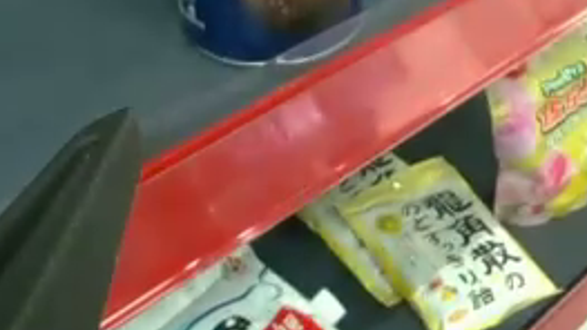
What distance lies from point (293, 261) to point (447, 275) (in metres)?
0.145

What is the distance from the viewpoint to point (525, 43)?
0.304 metres

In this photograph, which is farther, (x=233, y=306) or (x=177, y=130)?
(x=233, y=306)

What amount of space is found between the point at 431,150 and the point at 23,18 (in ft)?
1.800

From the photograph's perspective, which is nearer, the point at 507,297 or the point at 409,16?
the point at 409,16

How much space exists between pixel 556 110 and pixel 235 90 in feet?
1.554

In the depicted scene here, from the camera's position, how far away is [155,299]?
0.236m

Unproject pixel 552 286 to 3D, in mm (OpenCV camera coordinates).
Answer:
(237, 111, 651)

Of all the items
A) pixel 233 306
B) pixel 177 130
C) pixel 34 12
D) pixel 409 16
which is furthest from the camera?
pixel 233 306

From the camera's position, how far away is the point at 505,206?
701mm

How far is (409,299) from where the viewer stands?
2.128ft

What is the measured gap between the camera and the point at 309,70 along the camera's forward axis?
25.1 cm

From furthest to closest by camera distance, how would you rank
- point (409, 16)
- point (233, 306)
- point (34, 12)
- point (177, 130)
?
point (233, 306) → point (34, 12) → point (409, 16) → point (177, 130)

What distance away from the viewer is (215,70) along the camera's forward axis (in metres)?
0.256

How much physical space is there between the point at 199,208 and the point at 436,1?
118 mm

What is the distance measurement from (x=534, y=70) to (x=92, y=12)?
0.441 m

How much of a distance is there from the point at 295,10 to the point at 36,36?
10.5cm

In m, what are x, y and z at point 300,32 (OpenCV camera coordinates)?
(0.003, -0.044, 0.247)

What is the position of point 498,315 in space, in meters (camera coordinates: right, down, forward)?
(0.180, 0.132, 0.628)

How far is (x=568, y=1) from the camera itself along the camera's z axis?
312 millimetres

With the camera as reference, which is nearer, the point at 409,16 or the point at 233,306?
the point at 409,16

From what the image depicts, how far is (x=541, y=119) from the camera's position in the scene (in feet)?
2.098

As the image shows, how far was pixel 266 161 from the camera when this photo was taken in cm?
24.7
